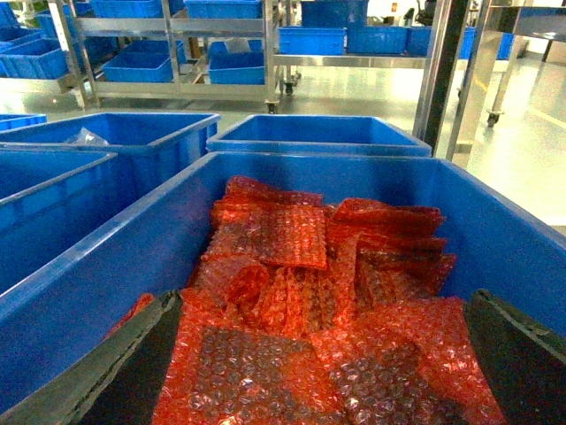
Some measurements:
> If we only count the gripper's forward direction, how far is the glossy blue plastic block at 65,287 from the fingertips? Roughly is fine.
Measured along the approach axis, the fingertips are short of the glossy blue plastic block at 65,287 by 9 cm.
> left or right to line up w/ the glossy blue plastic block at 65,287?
In the photo, the glossy blue plastic block at 65,287 is found to the left of the gripper.
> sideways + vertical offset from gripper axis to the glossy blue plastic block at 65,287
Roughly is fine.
In the gripper's frame, pointing the fingers straight at the glossy blue plastic block at 65,287 calls for a shift of 15 cm to the left and 7 cm down.
